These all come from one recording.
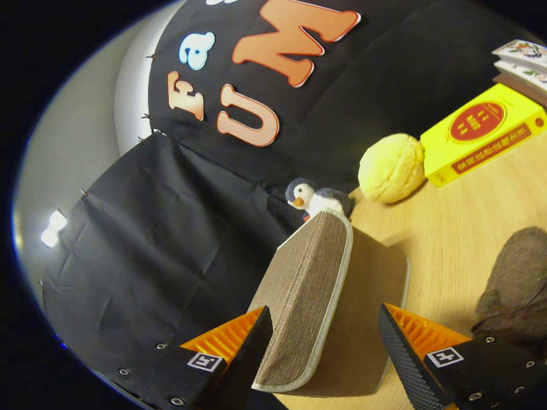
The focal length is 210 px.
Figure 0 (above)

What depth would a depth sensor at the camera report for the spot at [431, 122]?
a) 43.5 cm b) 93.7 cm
a) 43.5 cm
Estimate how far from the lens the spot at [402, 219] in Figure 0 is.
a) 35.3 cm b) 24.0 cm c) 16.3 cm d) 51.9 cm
a) 35.3 cm
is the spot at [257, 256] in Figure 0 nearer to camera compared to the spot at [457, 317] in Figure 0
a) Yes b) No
b) No
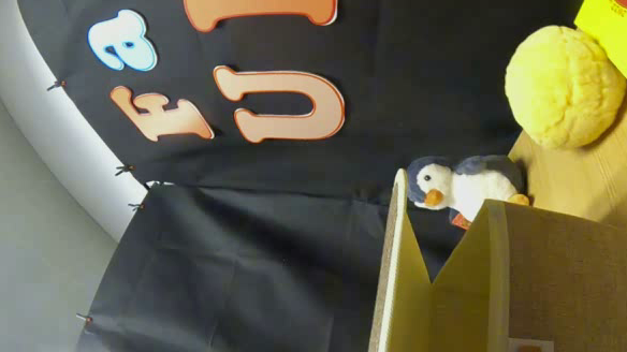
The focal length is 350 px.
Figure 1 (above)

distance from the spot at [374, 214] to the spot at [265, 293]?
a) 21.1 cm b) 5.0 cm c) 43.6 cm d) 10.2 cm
c) 43.6 cm
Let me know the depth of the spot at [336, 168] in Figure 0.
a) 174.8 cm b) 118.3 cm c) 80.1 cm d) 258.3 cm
c) 80.1 cm
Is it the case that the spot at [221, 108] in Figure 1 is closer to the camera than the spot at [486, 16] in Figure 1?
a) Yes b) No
b) No
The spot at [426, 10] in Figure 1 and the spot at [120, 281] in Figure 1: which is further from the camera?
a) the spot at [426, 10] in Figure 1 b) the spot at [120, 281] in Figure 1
b) the spot at [120, 281] in Figure 1
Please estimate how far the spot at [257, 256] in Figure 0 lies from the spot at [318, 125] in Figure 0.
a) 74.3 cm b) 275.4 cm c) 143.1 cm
a) 74.3 cm
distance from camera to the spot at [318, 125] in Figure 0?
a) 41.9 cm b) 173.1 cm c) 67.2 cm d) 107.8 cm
c) 67.2 cm
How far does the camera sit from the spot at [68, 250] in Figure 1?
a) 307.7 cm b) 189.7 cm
b) 189.7 cm
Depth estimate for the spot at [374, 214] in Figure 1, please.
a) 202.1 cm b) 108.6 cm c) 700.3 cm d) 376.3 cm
b) 108.6 cm
